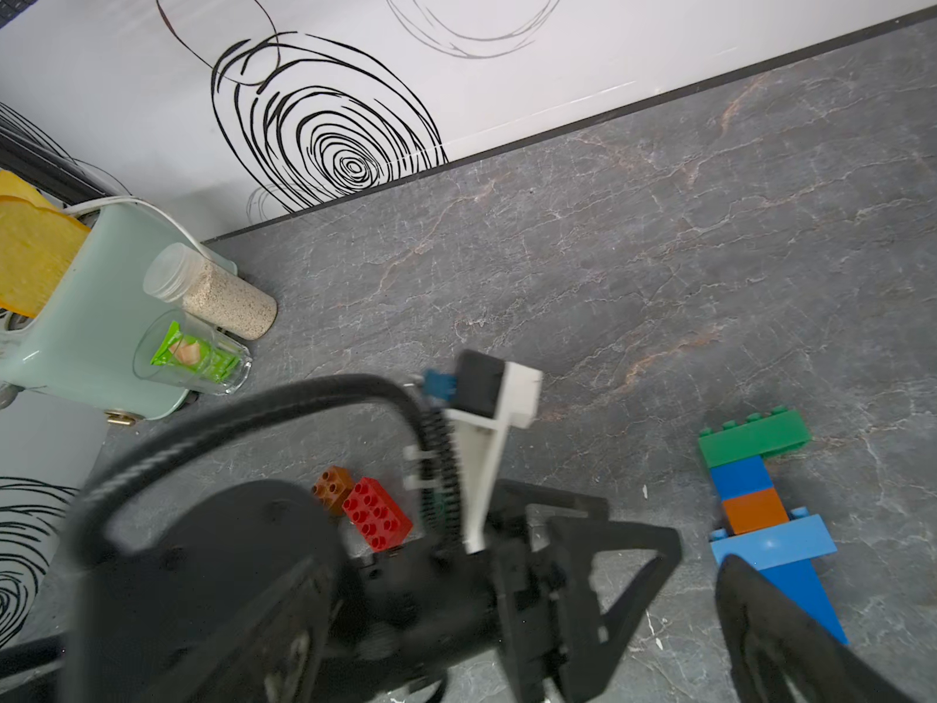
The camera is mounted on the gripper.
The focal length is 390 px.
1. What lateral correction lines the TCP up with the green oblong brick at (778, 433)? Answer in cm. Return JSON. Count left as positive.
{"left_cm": -16.3}
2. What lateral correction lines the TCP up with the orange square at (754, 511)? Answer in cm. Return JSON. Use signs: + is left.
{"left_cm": -14.1}
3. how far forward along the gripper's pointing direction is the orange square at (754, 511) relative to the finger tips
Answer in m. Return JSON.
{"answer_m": 0.114}
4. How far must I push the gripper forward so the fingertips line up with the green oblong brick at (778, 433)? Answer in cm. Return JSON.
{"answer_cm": 14.3}
